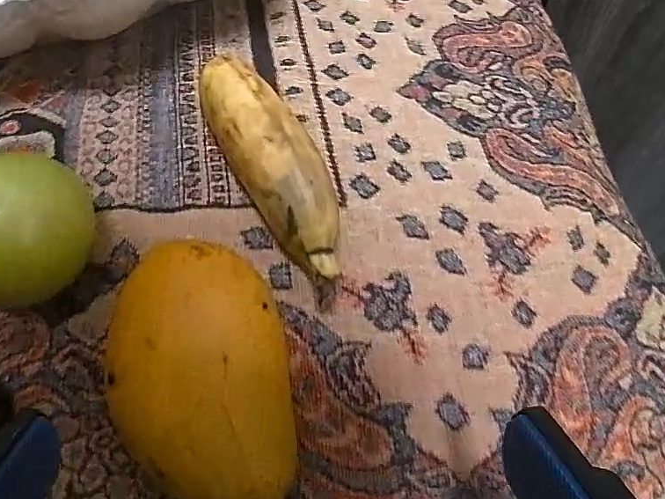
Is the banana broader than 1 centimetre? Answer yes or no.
yes
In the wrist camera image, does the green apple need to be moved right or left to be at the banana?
right
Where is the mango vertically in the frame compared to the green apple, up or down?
down
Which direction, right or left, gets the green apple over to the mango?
right
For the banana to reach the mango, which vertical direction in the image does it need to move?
down
